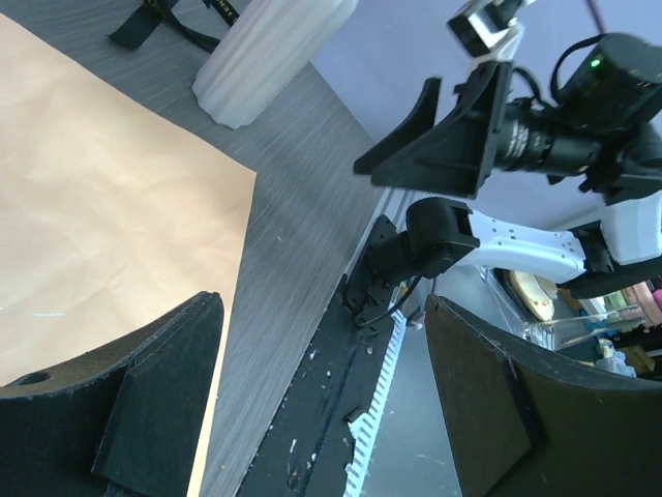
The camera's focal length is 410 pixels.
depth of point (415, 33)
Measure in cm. roughly 65 centimeters
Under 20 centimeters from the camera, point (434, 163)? no
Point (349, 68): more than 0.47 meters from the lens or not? yes
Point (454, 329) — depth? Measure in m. roughly 0.11 meters
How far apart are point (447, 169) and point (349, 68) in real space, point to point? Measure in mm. roughly 467 millimeters
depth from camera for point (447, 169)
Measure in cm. roughly 31 centimeters
